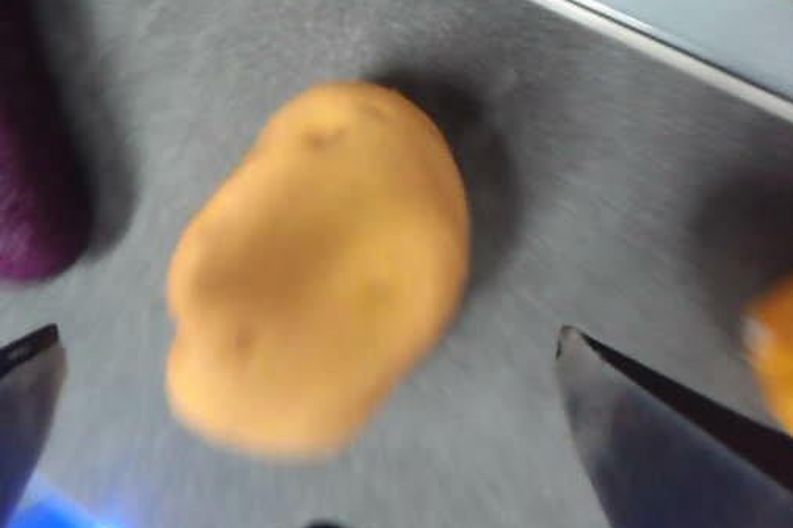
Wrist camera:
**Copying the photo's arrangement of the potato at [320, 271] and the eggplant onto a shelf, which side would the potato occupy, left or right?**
Right

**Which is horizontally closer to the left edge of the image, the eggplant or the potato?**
The eggplant

